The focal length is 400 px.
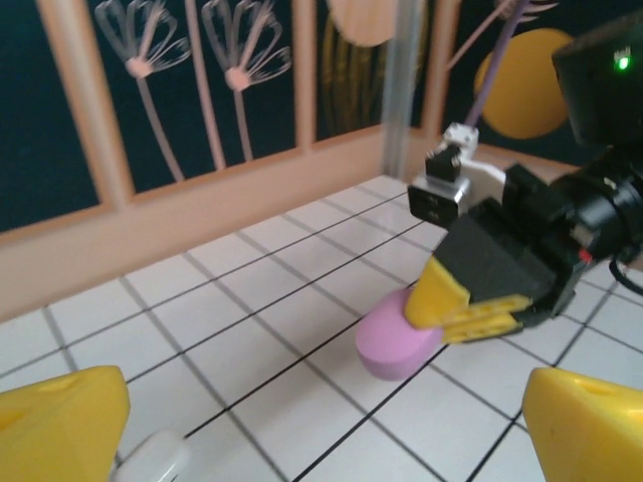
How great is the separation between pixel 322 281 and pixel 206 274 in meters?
0.172

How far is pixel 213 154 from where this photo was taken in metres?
0.626

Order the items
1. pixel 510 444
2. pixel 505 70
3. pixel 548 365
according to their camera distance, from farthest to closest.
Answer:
pixel 505 70, pixel 548 365, pixel 510 444

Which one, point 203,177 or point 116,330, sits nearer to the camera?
point 116,330

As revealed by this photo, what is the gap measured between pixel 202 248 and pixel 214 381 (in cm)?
27.5

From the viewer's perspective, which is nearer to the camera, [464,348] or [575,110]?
[575,110]

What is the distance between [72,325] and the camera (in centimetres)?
49.5

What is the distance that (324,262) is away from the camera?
2.026ft

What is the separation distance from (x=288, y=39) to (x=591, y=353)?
0.616 meters

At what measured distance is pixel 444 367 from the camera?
443mm

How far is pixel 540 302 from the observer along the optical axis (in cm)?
24.0

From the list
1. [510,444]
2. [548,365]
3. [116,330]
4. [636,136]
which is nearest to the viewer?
[636,136]

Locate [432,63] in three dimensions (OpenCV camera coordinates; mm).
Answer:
(228, -363, 798)

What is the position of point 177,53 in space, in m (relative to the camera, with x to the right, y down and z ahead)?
(-0.191, -0.255, 0.530)

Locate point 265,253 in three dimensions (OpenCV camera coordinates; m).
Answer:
(-0.086, 0.017, 0.640)

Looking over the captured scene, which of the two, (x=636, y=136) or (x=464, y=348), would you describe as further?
(x=464, y=348)

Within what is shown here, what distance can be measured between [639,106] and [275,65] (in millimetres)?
540

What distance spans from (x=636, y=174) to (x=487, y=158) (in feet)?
1.937

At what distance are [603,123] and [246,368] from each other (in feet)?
1.265

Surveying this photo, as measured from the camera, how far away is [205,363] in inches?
17.55

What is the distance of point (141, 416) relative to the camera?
1.275ft

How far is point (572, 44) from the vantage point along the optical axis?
0.234m

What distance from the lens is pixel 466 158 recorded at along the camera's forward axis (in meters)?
0.277
